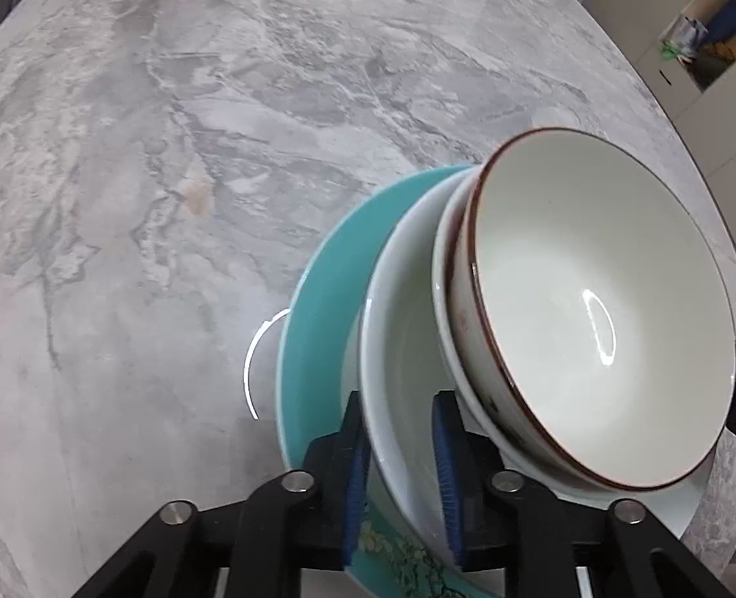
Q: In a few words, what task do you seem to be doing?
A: Stacking or unstacking dishes
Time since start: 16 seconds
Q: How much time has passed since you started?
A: 16 seconds have passed since the start.
Q: How far is the wide white dish at x=394, y=341 from where the picture was taken (centimeters)? Digits only.
A: 10.6
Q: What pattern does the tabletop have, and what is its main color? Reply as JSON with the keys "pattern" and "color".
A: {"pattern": "marbled", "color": "gray"}
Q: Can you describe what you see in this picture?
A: A black two-fingered gripper is over a stack of bowls and a teal plate on a gray marble-patterned surface.
